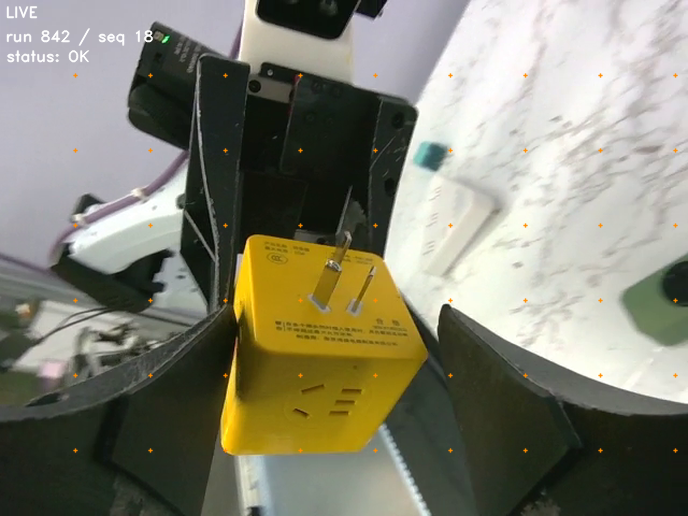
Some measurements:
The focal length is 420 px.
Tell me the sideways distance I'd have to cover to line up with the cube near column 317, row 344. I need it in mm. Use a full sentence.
The arm's lateral step to align the jaws with the cube near column 317, row 344 is 6 millimetres to the left.
